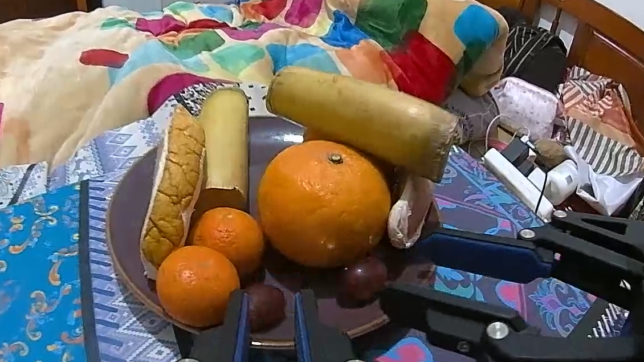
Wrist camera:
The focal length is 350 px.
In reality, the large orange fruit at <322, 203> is 0.062 m wide.
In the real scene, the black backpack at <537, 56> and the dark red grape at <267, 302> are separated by 1.113 m, point to point.
